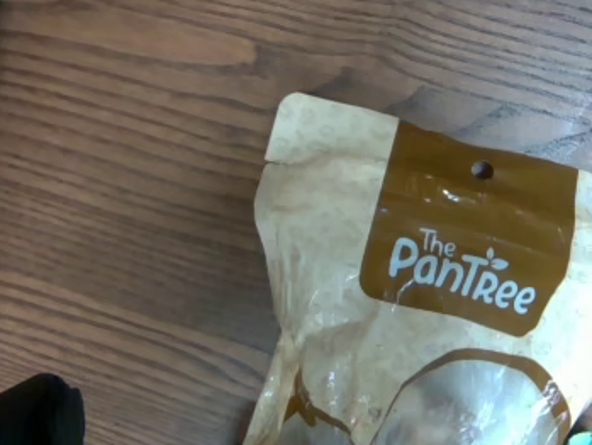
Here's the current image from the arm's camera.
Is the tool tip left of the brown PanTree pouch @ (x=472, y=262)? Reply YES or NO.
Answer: YES.
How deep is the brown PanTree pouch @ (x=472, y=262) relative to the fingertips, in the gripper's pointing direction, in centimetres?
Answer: Around 8.6 cm.
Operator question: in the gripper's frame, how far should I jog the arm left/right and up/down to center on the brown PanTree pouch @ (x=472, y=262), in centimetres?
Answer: Right by 4.5 cm, then down by 2.2 cm.
